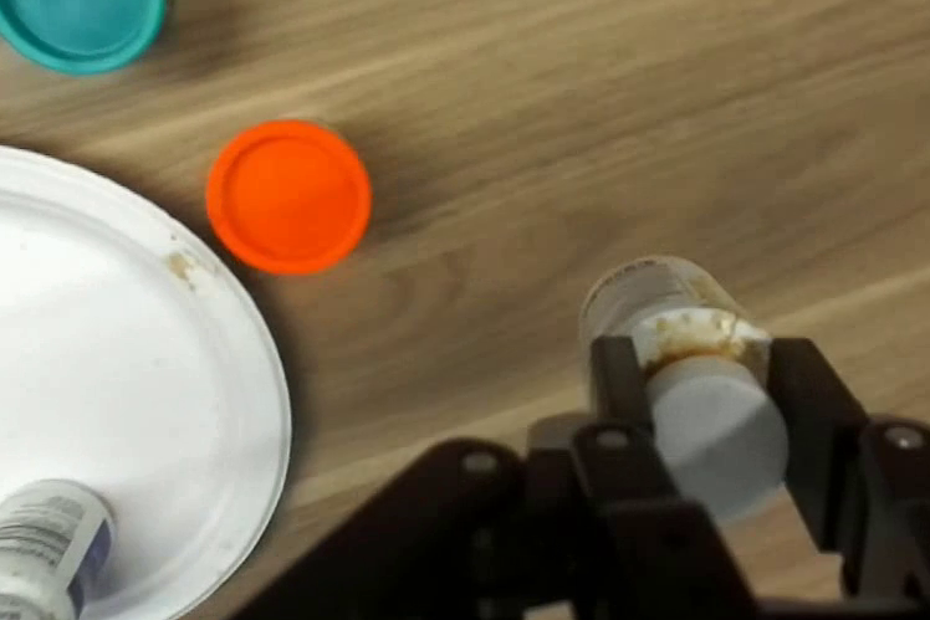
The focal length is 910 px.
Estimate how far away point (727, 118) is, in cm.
36.4
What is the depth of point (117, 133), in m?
0.33
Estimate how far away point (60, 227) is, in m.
0.33
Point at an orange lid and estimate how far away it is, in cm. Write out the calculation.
Pixel: (291, 183)
Opposite edges: (207, 196), (371, 196)
Span in pixels = 371 − 207 = 164 px
True span ≈ 5.1 cm
Depth = focal length × true span / span in pixels = 910 × 5.1 / 164 = 28.3 cm
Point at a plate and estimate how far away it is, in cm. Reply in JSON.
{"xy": [9, 338], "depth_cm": 34.8}
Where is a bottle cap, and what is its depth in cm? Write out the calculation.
Pixel: (716, 415)
Opposite edges: (681, 360), (758, 505)
Span in pixels = √((758 − 681)² + (505 − 360)²) = 164 px
True span ≈ 2.8 cm
Depth = focal length × true span / span in pixels = 910 × 2.8 / 164 = 15.5 cm
